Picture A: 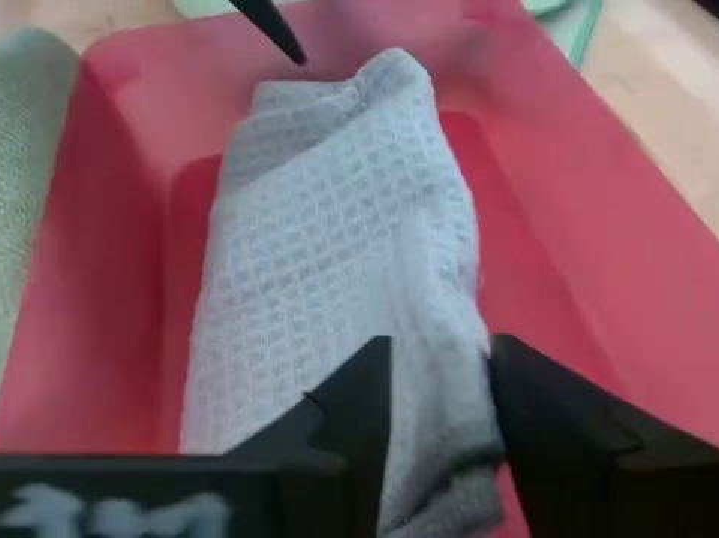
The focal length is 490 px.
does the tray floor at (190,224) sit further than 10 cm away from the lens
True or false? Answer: True
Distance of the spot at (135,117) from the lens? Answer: Estimated at 23.2 cm.
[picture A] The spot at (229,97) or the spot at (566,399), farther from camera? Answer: The spot at (229,97) is the farther one.
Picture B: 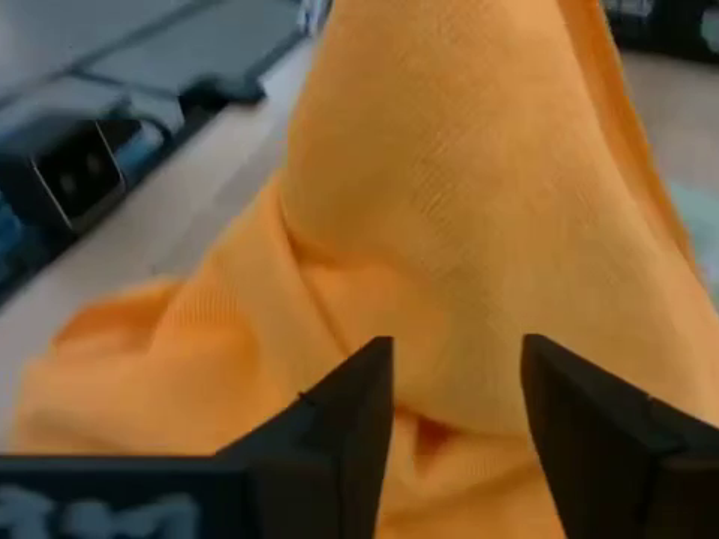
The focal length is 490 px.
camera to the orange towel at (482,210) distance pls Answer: 13.2 cm, roughly.
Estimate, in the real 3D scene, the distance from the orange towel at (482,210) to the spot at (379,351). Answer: My estimate is 5.8 cm.
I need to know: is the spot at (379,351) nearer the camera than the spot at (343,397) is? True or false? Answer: False
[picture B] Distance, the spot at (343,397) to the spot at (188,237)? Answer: Straight line: 21.8 cm.
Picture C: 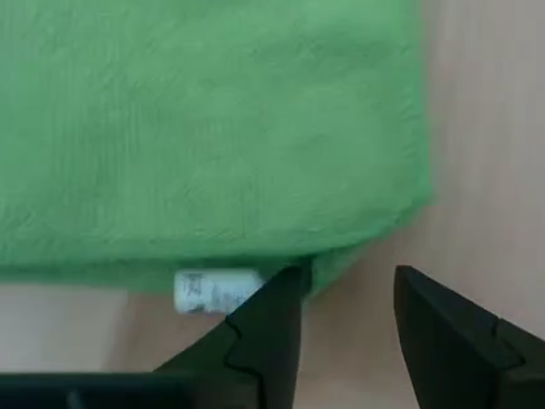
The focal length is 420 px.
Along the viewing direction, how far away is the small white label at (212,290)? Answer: About 10.8 cm from the camera.
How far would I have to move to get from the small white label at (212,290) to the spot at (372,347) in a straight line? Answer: That's roughly 4.9 cm.
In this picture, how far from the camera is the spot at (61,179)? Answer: 11.6 cm or so.
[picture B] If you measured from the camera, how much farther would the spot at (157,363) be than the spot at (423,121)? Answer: 4.1 cm farther.
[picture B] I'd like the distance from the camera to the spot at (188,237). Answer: Depth: 27.0 cm.
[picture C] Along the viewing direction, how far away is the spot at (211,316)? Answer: Around 11.8 cm.
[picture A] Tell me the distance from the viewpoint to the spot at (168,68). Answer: 22.5 cm.
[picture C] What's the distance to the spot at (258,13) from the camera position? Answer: Its depth is about 12.0 cm.
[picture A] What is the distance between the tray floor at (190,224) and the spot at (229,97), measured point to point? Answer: About 6.5 cm apart.
